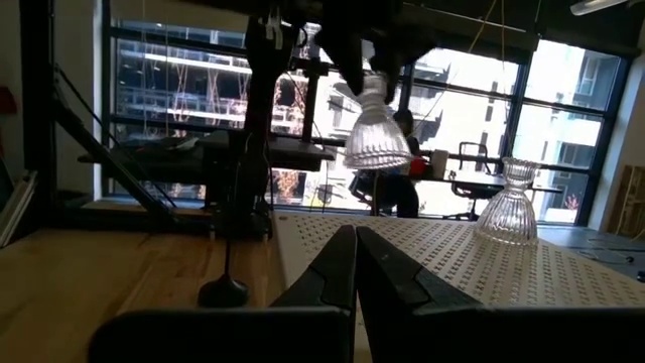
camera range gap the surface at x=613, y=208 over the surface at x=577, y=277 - 412.8 centimeters.
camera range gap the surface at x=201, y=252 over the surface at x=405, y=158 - 28.2 centimeters.
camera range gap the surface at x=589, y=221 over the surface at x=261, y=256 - 403.7 centimeters.
